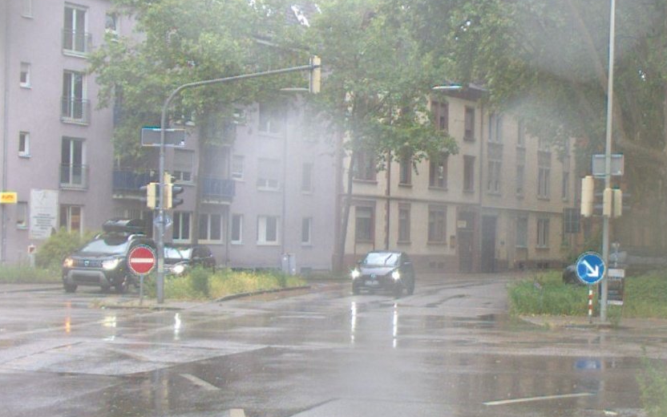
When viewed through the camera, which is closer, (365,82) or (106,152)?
(106,152)

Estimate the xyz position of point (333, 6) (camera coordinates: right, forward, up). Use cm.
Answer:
(5, 6288, 925)

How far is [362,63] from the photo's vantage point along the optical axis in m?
69.0

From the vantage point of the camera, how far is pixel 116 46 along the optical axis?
52937 mm

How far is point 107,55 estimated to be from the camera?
52674mm

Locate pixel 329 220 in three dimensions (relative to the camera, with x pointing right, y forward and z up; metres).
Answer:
(-0.18, 72.68, -0.62)

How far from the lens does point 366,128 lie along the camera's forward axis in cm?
6376

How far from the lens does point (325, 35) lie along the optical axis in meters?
64.8

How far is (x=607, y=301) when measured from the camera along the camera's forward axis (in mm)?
29293

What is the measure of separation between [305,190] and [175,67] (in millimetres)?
14226

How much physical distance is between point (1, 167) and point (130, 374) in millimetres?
26189

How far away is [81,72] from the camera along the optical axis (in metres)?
57.6

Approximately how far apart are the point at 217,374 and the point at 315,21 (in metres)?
38.2

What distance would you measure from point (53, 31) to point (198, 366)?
29489 mm

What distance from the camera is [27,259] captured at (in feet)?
181

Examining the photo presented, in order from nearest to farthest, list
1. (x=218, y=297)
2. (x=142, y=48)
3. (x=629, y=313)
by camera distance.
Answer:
(x=629, y=313), (x=218, y=297), (x=142, y=48)

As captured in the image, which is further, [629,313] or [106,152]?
[106,152]

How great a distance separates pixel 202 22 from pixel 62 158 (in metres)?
8.22

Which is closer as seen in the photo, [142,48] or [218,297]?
[218,297]

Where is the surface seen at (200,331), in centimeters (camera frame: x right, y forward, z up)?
(-308, 3031, -273)

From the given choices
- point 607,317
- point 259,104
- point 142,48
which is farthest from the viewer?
point 259,104

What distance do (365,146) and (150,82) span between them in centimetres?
1538

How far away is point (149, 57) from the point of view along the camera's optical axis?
53.5m
